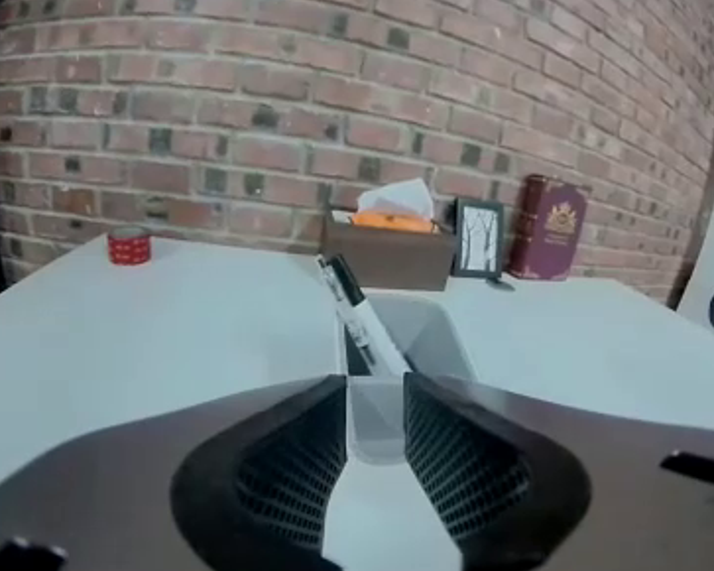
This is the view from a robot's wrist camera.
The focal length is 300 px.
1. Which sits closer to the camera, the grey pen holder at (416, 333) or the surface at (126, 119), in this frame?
the grey pen holder at (416, 333)
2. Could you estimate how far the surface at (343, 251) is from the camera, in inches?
16.4 inches
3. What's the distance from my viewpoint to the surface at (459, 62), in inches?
16.4 inches
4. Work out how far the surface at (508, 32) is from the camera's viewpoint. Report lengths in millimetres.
396 millimetres
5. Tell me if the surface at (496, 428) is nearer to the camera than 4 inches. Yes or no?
yes
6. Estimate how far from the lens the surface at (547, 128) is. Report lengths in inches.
19.6 inches
